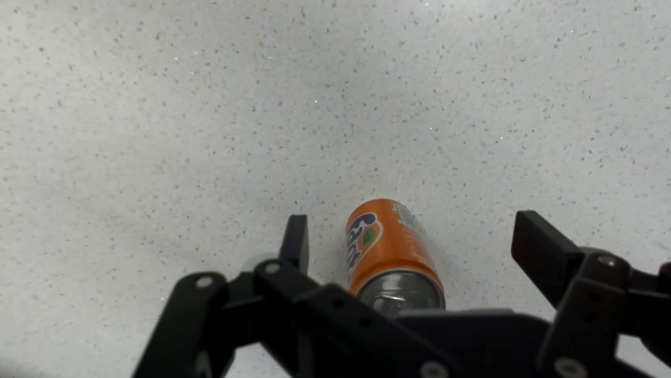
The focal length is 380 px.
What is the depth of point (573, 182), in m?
0.305
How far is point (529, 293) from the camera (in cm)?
34.0
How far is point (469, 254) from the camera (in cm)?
32.7
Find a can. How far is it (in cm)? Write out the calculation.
Location: (390, 242)
Endpoints: (347, 262), (428, 251)
Span in pixels = √((428 - 347)² + (262 - 251)²) = 82 px
Actual span ≈ 5.2 cm
Depth = focal length · actual span / span in pixels = 380 · 5.2 / 82 = 24.1 cm
